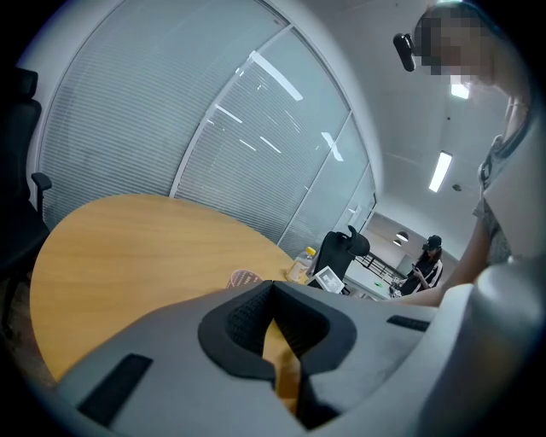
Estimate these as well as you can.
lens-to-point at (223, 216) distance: 3 ft
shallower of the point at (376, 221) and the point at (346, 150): The point at (346, 150)
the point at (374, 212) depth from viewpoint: 11 ft
